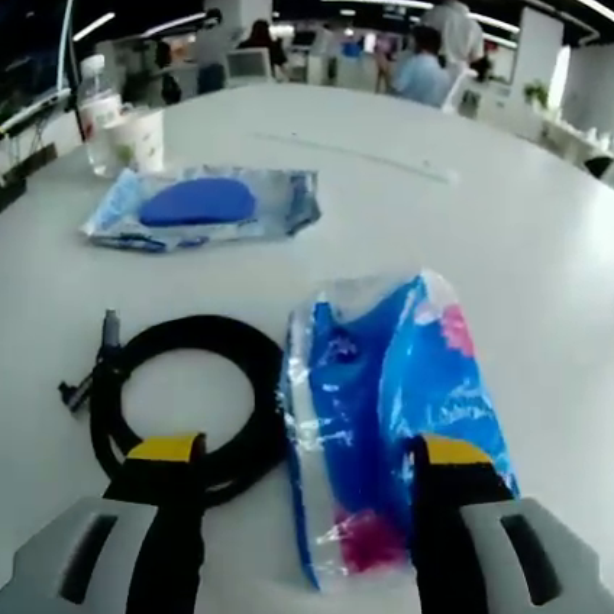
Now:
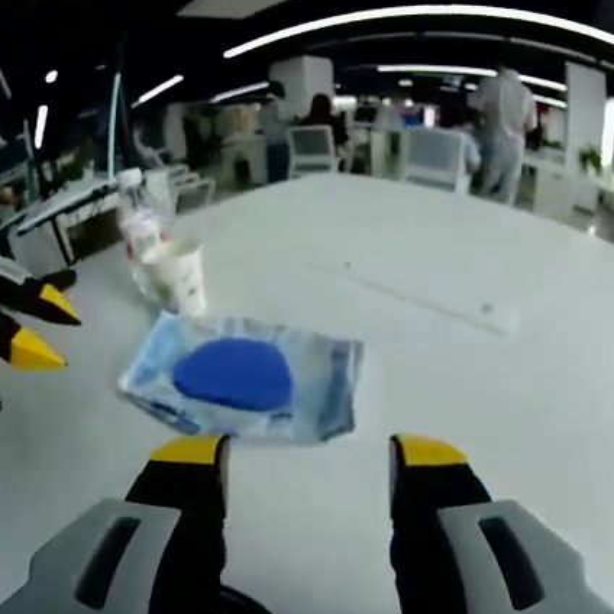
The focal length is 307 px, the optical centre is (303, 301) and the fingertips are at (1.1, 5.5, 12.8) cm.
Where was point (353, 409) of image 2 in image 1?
[316, 205]
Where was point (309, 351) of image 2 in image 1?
[267, 179]
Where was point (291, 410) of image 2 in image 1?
[257, 217]
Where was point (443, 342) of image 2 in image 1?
[390, 179]
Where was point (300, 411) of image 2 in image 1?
[266, 217]
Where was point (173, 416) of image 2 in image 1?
[141, 241]
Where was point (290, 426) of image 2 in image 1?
[258, 226]
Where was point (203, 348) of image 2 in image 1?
[166, 191]
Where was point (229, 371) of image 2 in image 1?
[193, 200]
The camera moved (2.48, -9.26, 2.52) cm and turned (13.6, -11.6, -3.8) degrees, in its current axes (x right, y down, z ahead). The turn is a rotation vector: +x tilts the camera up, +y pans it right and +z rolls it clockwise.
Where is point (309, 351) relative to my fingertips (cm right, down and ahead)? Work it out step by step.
Match in image 1: (267, 179)
Lens distortion: too large to triangulate
Estimated depth ≈ 27.2 cm
Right of the camera = (x - centre x) × depth / focal length = (309 - 303) × 27.2 / 307 = 0.5 cm
Down from the camera = (y - centre y) × depth / focal length = (351 - 301) × 27.2 / 307 = 4.4 cm
Offset = (right, down, depth) - fingertips = (0.5, 4.4, 27.2) - (1.1, 5.5, 12.8) = (-0.6, -1.1, 14.4) cm
Is that point where the fingertips would close? no
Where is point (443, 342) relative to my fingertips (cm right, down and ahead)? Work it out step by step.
Match in image 1: (390, 179)
Lens distortion: too large to triangulate
Estimated depth ≈ 28.1 cm
Right of the camera ≈ 13.9 cm
Down from the camera ≈ 4.0 cm
Offset = (right, down, depth) - fingertips = (13.9, 4.0, 28.1) - (1.1, 5.5, 12.8) = (12.8, -1.5, 15.3) cm
Is that point where the fingertips would close? no
